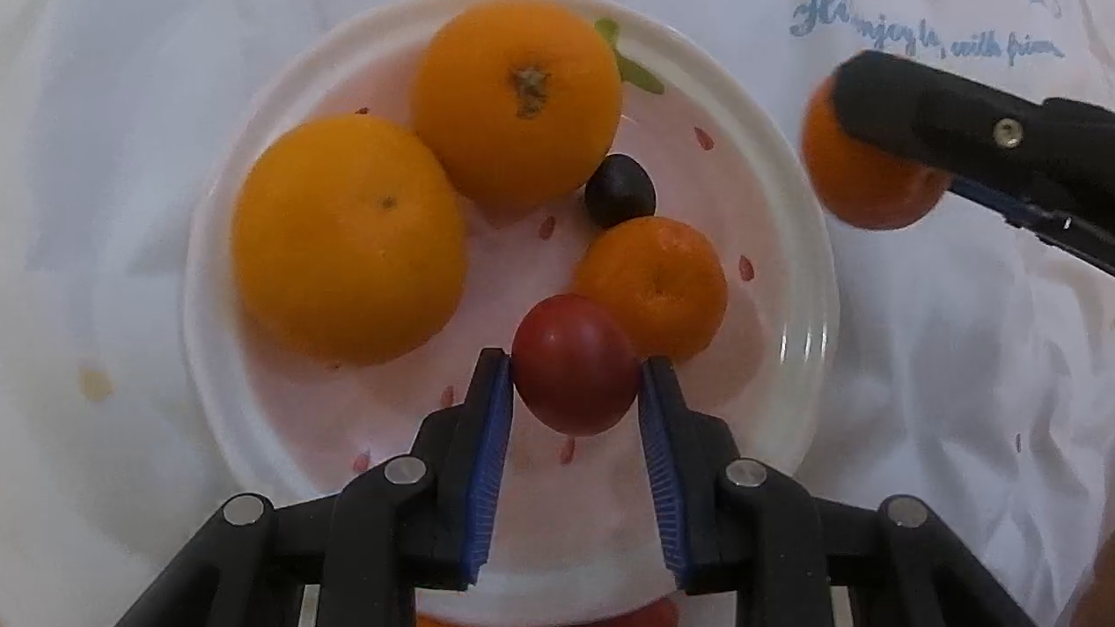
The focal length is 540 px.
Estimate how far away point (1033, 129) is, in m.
0.07
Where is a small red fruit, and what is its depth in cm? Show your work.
Pixel: (574, 365)
Endpoints: (528, 311), (617, 422)
Size in pixels = √((617 - 528)² + (422 - 311)²) = 142 px
True size ≈ 3.2 cm
Depth = focal length × true size / size in pixels = 540 × 3.2 / 142 = 12.2 cm
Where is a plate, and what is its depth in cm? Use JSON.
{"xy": [798, 231], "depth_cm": 17.2}
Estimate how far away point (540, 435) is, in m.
0.16
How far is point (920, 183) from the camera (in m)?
0.10
